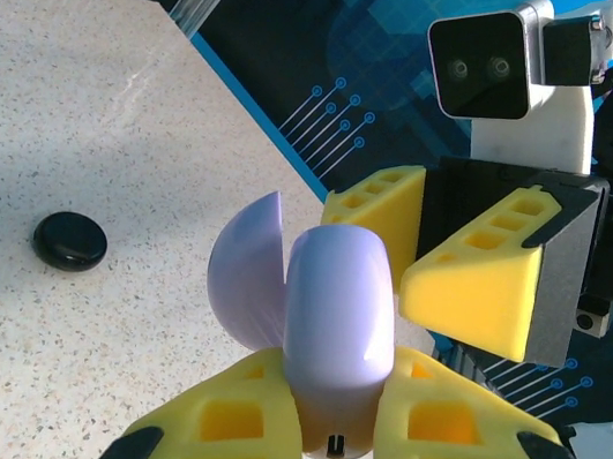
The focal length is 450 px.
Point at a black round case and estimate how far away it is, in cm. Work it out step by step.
Pixel: (69, 242)
Endpoints: (60, 269), (79, 213)
Size in pixels = √((79 − 60)² + (269 − 213)²) = 59 px
Actual size ≈ 4.5 cm
Depth = focal length × actual size ÷ size in pixels = 450 × 4.5 ÷ 59 = 34.3 cm
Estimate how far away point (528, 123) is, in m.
0.185
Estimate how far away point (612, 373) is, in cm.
67.8
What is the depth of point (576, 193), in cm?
14.5
